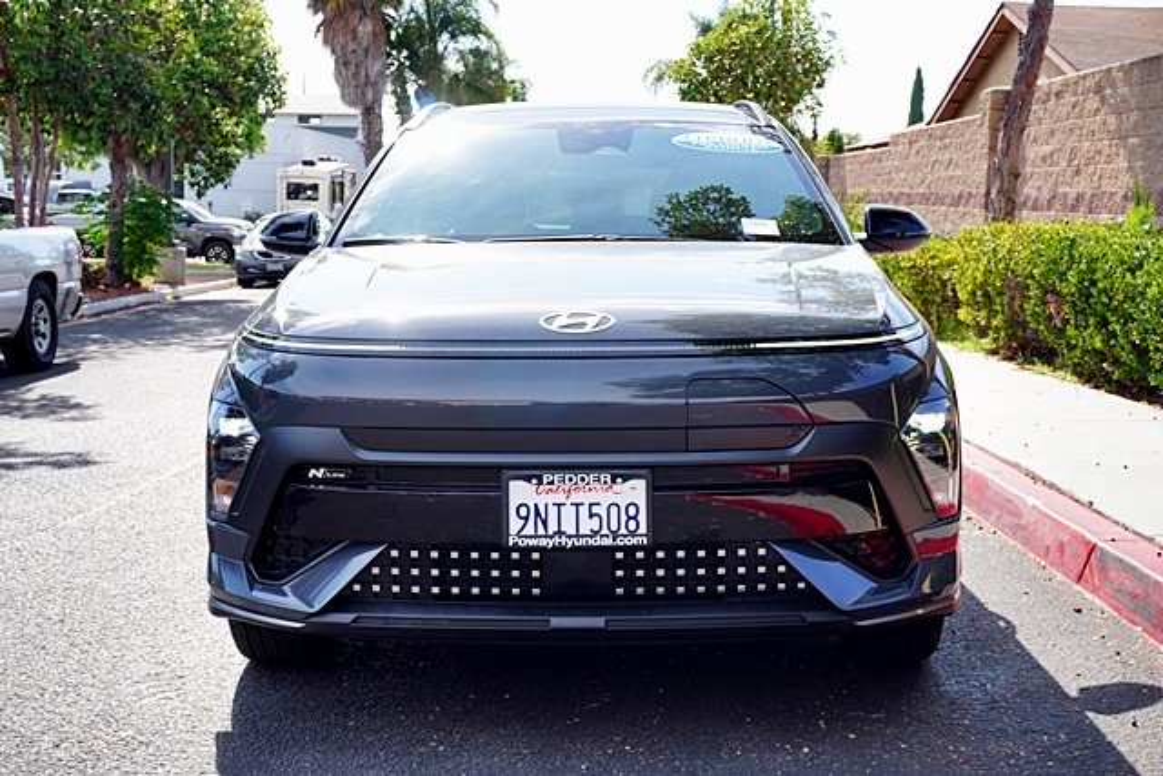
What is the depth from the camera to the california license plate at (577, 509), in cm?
309.0
